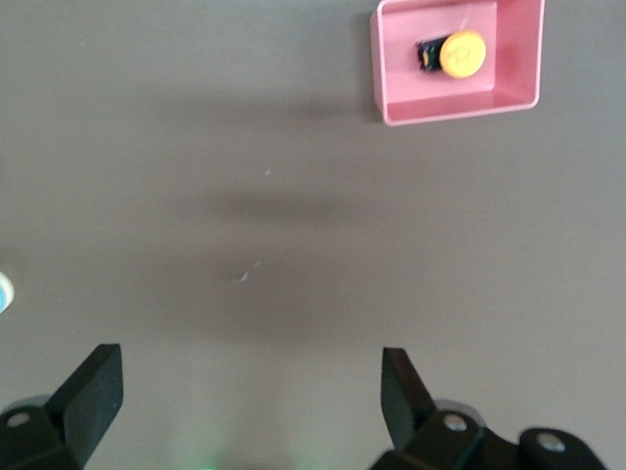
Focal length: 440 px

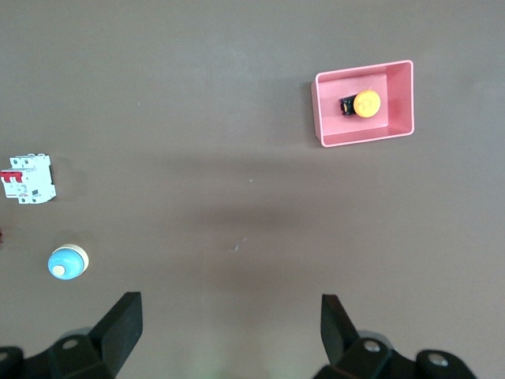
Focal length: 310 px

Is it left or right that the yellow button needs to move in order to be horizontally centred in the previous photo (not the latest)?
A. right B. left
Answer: B
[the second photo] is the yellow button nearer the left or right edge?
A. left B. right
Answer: B
